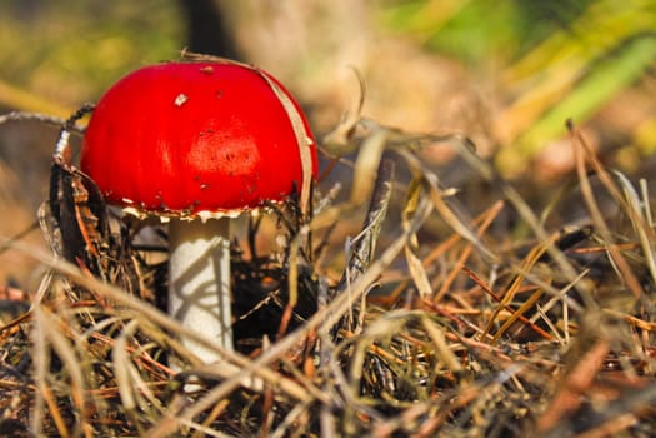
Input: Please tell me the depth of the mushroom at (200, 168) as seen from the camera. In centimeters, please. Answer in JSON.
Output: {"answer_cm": 31.1}
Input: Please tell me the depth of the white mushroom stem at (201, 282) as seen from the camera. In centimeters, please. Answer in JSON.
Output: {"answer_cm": 35.2}
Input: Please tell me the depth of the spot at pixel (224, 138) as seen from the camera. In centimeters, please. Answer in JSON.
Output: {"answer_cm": 31.2}
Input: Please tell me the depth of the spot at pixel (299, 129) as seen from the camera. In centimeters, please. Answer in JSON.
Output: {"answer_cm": 32.6}
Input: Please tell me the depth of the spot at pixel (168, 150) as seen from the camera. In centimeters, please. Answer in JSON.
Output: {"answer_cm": 31.0}
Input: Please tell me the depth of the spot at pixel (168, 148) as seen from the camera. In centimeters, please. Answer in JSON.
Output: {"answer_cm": 31.0}
